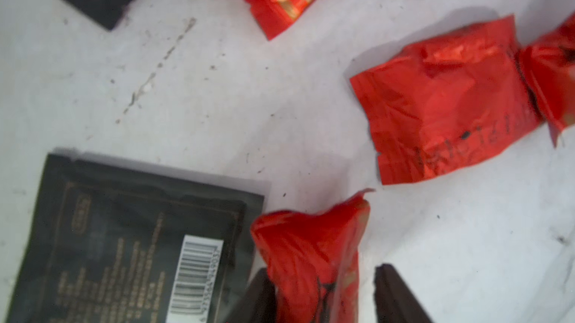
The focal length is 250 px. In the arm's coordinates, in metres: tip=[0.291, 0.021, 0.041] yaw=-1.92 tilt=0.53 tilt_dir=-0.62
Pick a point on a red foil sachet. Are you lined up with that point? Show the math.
Red foil sachet: at (312, 238)
Where the gripper would land: (325, 279)
Error right in the image ≈ -0.007 m
Error up in the image ≈ 0.020 m
Image right, in the arm's axes = (cos(yaw), sin(yaw)) = (cos(-1.92), sin(-1.92)) = (-0.342, -0.940)
Image up, in the arm's axes = (-sin(yaw), cos(yaw)) = (0.940, -0.342)
Move = error right · image right + error up · image up = -0.007 · (-0.342, -0.940) + 0.020 · (0.940, -0.342) = (0.021, 0.000) m
New position = tip + move = (0.291, 0.021) + (0.021, 0.000) = (0.312, 0.021) m
Length of the move = √(0.021² + 0.000²) = 0.021 m
Lined up (within 0.02 m)? 0.021 ≥ 0.02, so no
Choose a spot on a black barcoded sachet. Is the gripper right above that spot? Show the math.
Black barcoded sachet: at (124, 259)
Where the gripper would land: (325, 279)
Error right in the image ≈ -0.083 m
Error up in the image ≈ 0.002 m
Image right, in the arm's axes = (cos(yaw), sin(yaw)) = (cos(-1.92), sin(-1.92)) = (-0.342, -0.940)
Image up, in the arm's axes = (-sin(yaw), cos(yaw)) = (0.940, -0.342)
Move = error right · image right + error up · image up = -0.083 · (-0.342, -0.940) + 0.002 · (0.940, -0.342) = (0.030, 0.077) m
New position = tip + move = (0.291, 0.021) + (0.030, 0.077) = (0.321, 0.098) m
Length of the move = √(0.030² + 0.077²) = 0.083 m
Lined up (within 0.02 m)? 0.083 ≥ 0.02, so no
